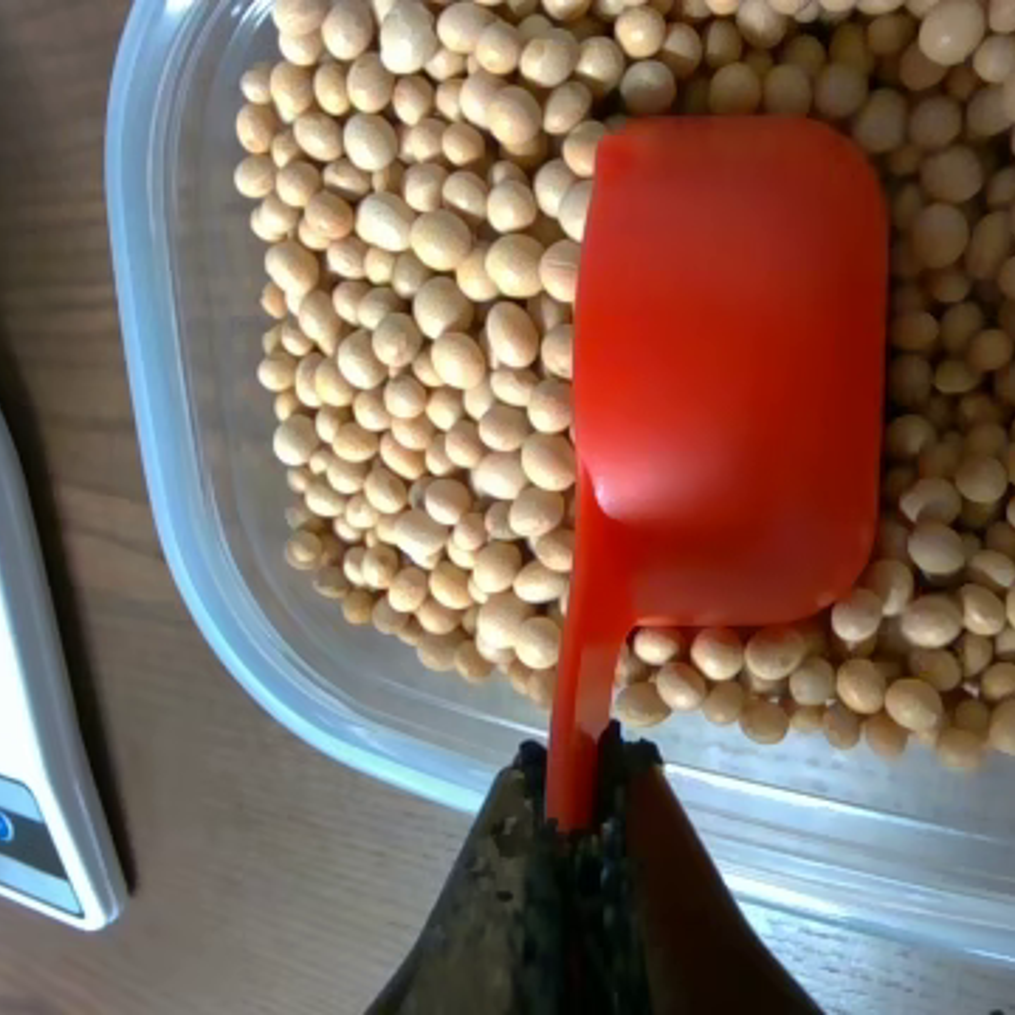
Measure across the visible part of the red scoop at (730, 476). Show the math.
Physical size ≈ 3.1 cm
Edges: (578, 467), (876, 485)
Size in the image = √((876 − 578)² + (485 − 467)²) = 299 px
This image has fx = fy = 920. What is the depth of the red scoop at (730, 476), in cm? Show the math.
Distance = focal length × physical size / size in the image = 920 × 3.1 / 299 = 9.5 cm
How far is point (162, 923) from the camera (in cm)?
29.9
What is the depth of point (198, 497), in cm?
13.2
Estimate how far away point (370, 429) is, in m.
0.130
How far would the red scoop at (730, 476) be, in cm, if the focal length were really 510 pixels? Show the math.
Distance = focal length × physical size / size in the image = 510 × 3.1 / 299 = 5.3 cm
